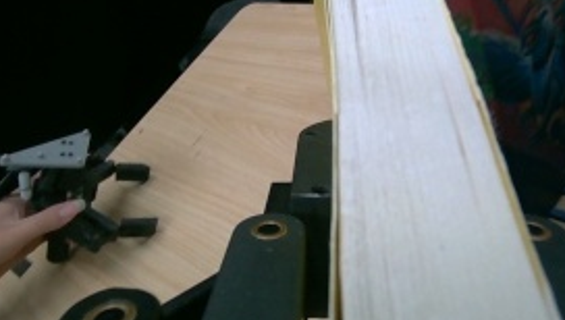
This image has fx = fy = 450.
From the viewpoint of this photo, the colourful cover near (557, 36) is 26.3 centimeters away.
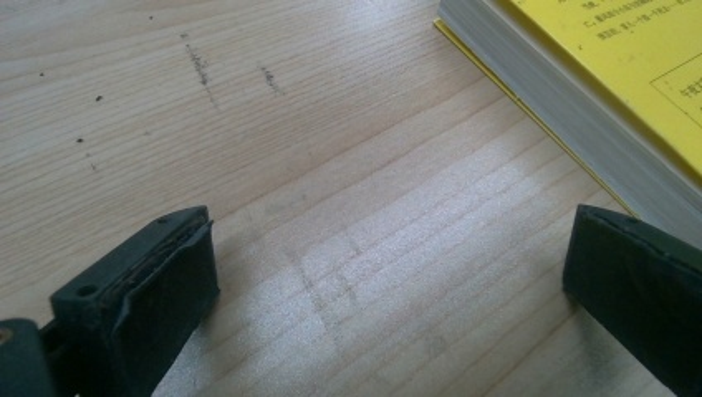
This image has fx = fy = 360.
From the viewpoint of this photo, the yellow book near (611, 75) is 9.8 centimeters away.
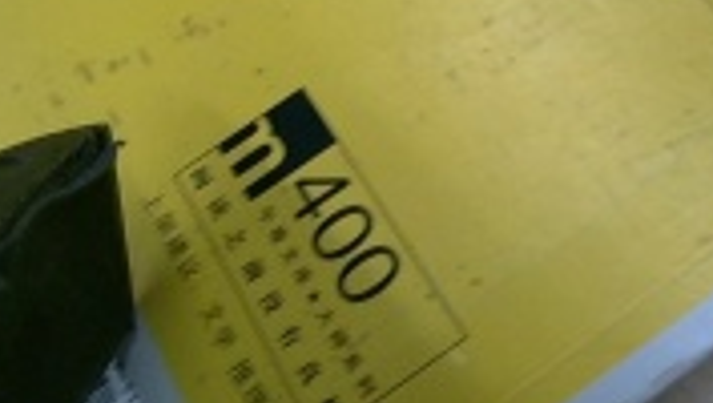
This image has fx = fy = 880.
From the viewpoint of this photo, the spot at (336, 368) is 10.2 centimeters away.
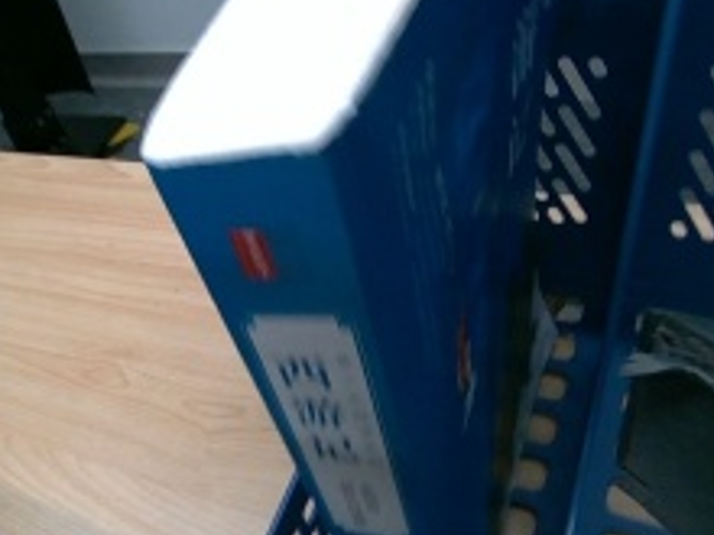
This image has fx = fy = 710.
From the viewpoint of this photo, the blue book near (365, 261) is 10.8 centimeters away.
